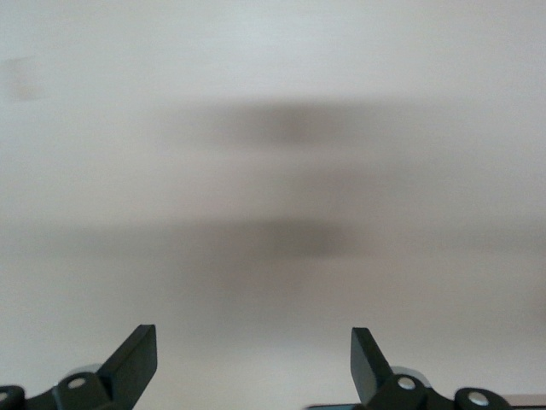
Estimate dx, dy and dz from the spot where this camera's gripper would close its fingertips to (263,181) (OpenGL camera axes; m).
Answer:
(0.000, 0.085, -0.110)

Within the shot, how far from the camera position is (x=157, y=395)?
14.82 inches

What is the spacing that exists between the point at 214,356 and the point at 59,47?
1.020 feet

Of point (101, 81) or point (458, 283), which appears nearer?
point (101, 81)

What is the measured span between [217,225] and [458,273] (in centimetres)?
22.3

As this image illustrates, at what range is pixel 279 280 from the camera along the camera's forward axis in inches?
12.24

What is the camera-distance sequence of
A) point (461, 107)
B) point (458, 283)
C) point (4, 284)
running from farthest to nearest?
point (4, 284) → point (458, 283) → point (461, 107)

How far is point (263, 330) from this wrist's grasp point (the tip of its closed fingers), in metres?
0.18

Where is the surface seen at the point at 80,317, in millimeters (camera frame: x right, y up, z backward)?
(-200, -111, -337)

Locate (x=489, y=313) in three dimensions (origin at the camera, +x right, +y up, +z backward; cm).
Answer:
(20.6, -10.1, -31.6)

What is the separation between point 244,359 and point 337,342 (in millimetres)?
100

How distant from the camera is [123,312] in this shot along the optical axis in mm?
332

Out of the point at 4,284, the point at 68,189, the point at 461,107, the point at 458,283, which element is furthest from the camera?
the point at 4,284

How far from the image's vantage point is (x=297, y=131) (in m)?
0.26

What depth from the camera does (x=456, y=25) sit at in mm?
226

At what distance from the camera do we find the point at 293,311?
1.062ft

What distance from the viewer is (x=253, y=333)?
0.34m

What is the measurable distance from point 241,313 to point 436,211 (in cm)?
20.3

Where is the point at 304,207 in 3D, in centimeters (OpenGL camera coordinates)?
(2.4, 0.1, -28.2)

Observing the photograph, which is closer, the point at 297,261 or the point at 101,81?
the point at 101,81

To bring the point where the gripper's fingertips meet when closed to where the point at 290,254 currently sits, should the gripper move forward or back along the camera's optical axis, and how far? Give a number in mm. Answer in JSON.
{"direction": "forward", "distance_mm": 136}

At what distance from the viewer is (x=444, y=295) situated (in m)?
0.31

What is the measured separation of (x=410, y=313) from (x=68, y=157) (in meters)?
0.34

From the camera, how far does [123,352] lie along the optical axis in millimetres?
124

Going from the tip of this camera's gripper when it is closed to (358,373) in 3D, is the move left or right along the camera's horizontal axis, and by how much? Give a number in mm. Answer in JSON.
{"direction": "right", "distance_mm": 44}

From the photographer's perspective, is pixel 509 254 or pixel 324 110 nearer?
pixel 324 110

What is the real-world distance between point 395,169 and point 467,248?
10.3cm
